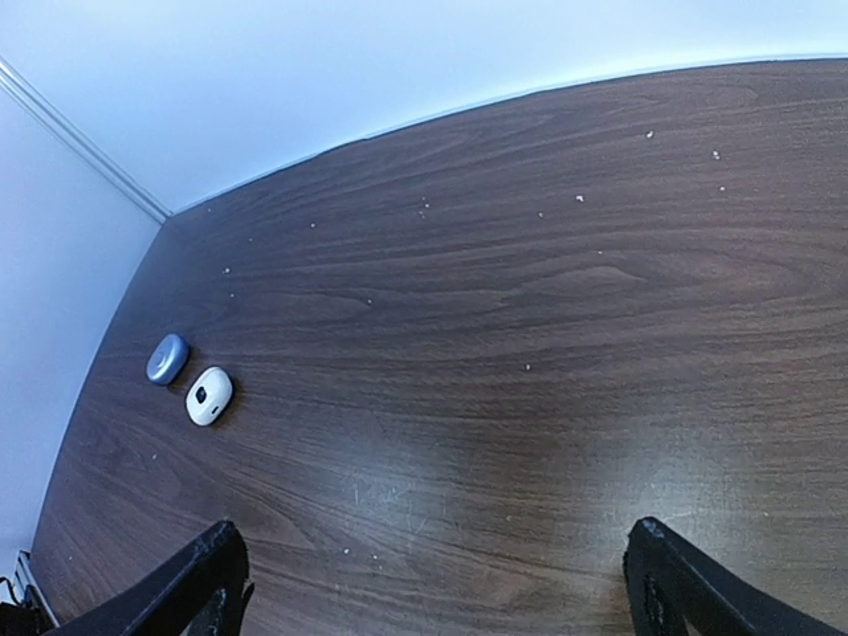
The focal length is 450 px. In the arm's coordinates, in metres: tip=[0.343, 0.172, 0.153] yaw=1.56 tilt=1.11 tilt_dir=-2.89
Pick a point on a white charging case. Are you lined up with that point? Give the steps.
White charging case: at (210, 394)
Spot straight below the gripper: (569, 571)
Gap right in the image: about -0.284 m
Gap up in the image: about 0.151 m
Image right, in the arm's axes = (cos(yaw), sin(yaw)) = (cos(1.56), sin(1.56)) = (0.011, 1.000)
Image up, in the arm's axes = (-sin(yaw), cos(yaw)) = (-1.000, 0.011)
Move = gap right * image right + gap up * image up = -0.284 * (0.011, 1.000) + 0.151 * (-1.000, 0.011) = (-0.154, -0.282) m
Target = tip + move = (0.343, 0.172) + (-0.154, -0.282) = (0.189, -0.110) m
Length of the move = sqrt((-0.154)^2 + (-0.282)^2) = 0.321 m
Lined up (within 0.02 m)? 0.321 >= 0.02, so no
